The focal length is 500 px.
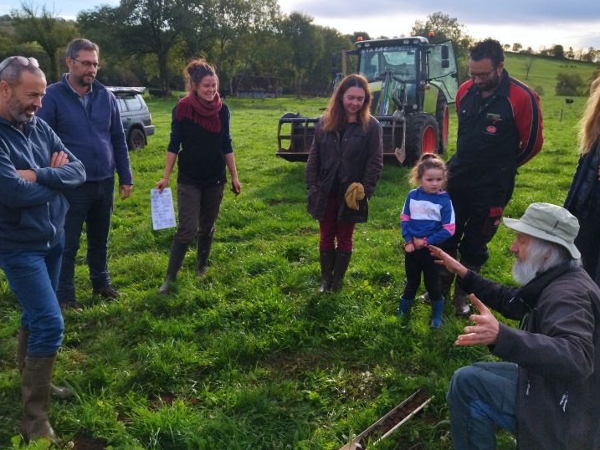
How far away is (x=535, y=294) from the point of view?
228 cm

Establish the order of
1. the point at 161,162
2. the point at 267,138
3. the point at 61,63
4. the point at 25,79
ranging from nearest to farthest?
1. the point at 25,79
2. the point at 161,162
3. the point at 267,138
4. the point at 61,63

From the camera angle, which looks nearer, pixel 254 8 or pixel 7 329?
pixel 7 329

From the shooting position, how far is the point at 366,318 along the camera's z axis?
4194mm

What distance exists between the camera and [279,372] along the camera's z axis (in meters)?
3.63

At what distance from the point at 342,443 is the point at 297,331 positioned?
1207 mm

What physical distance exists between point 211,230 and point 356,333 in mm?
1965

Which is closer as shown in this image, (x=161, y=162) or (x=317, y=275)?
(x=317, y=275)

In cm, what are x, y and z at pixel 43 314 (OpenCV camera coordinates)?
(-144, 50, 279)

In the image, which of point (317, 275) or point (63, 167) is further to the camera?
point (317, 275)

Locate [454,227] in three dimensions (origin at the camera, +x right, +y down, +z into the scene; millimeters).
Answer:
(1225, 22, 3985)

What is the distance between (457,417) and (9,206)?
98.8 inches

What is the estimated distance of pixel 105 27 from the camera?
43522 mm

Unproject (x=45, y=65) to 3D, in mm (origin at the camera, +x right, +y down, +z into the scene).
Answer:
(-22094, -13844, 42725)

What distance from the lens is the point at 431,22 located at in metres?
61.1

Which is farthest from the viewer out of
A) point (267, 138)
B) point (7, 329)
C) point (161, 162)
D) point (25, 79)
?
point (267, 138)

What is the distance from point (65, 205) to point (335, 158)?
2.21 m

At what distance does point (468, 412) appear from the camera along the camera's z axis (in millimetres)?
2429

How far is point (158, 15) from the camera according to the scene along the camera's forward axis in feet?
147

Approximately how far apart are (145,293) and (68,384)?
1486 millimetres

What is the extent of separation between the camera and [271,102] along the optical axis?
43.9m

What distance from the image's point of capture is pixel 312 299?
457 centimetres

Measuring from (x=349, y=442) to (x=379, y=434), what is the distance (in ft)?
0.64
